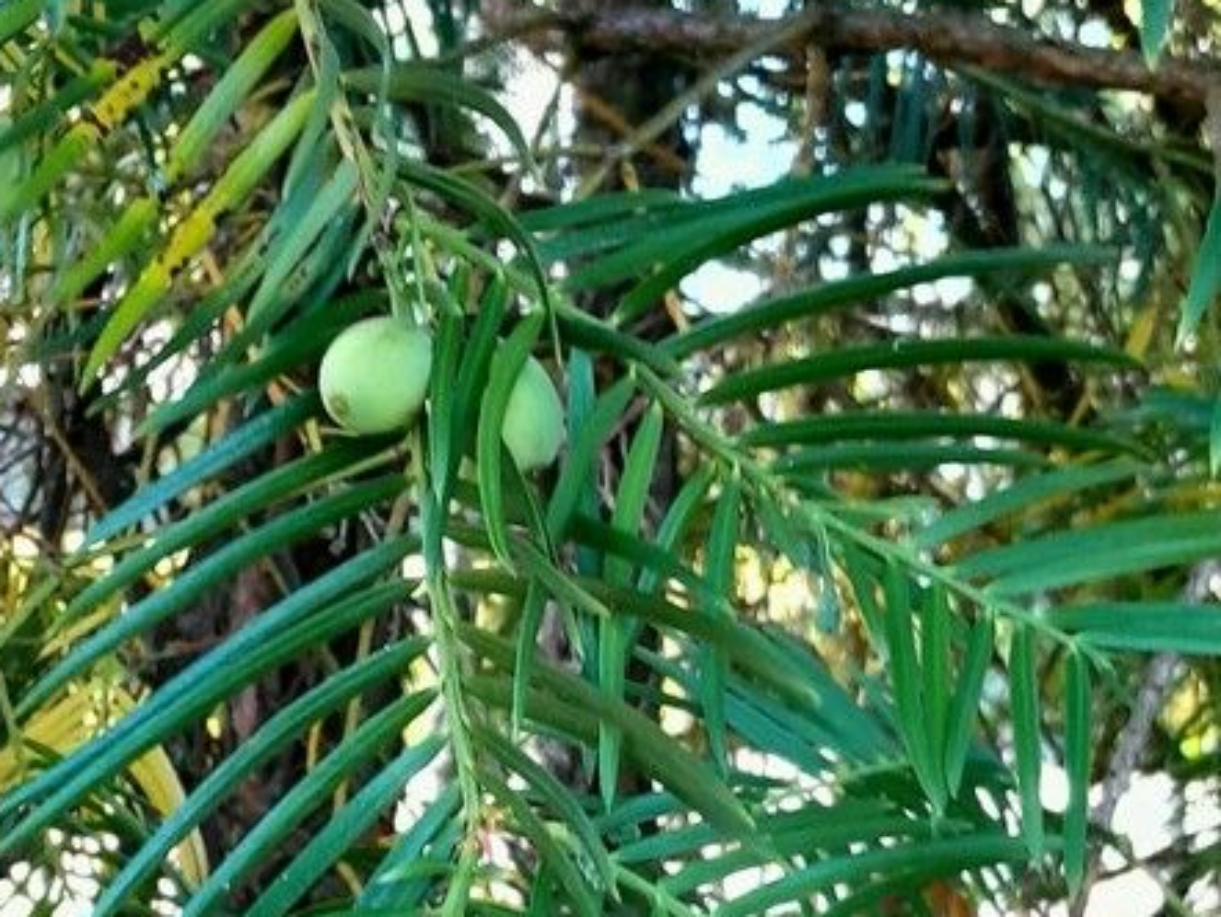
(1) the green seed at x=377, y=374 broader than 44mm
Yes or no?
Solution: no
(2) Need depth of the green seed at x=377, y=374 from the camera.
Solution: around 52.0cm
